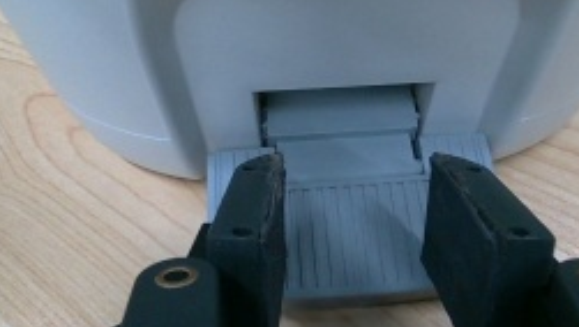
how far away is the spot at pixel x=441, y=185 from the camera in this shot
86 millimeters.
depth of the spot at pixel x=460, y=185
Roughly 81 millimeters.
Depth estimate for the spot at pixel x=455, y=323, please.
About 81 millimeters.
Tell me the distance between the camera and the spot at pixel x=5, y=111.
Somewhere near 155 millimeters.
Is it the case that the spot at pixel x=109, y=134 lies farther from the camera than the spot at pixel x=84, y=8? (Y/N)
Y.
If I'm looking through this camera, how far away is the spot at pixel x=418, y=61?
104 millimeters or so.
Next, the distance between the spot at pixel x=441, y=185 and the spot at pixel x=460, y=185.
Close to 5 millimeters.
